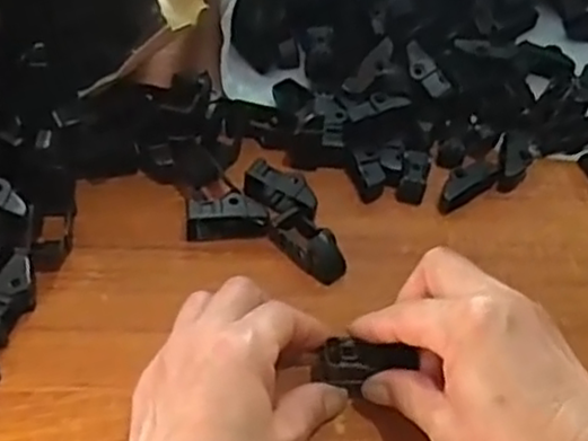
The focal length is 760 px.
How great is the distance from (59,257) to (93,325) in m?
0.050

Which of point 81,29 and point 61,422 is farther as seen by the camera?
point 81,29

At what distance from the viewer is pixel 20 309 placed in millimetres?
407

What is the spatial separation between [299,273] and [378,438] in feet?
0.361

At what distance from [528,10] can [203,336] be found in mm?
407

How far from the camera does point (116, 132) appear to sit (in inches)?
18.66

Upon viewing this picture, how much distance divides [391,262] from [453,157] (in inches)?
3.95

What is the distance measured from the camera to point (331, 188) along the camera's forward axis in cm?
50.3

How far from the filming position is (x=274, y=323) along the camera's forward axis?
36.5 cm

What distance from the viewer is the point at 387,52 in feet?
1.725

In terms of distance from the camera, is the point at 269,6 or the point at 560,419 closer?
the point at 560,419

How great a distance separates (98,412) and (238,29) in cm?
27.8

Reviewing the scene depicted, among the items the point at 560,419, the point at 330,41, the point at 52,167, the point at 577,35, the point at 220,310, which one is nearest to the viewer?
the point at 560,419

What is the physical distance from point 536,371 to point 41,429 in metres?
0.239

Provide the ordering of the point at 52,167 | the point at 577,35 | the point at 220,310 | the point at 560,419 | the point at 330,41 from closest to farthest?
the point at 560,419
the point at 220,310
the point at 52,167
the point at 330,41
the point at 577,35

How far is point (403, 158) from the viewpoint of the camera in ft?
1.636

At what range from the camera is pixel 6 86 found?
1.584ft

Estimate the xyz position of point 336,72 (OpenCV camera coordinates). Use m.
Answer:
(0.030, -0.103, 0.535)

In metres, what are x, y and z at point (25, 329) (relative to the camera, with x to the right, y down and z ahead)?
(-0.147, 0.060, 0.414)

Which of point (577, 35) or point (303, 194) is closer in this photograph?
point (303, 194)

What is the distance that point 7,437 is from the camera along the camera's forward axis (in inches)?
14.82

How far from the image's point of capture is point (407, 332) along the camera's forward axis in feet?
1.181

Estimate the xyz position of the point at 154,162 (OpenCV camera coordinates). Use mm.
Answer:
(-88, -36, 479)
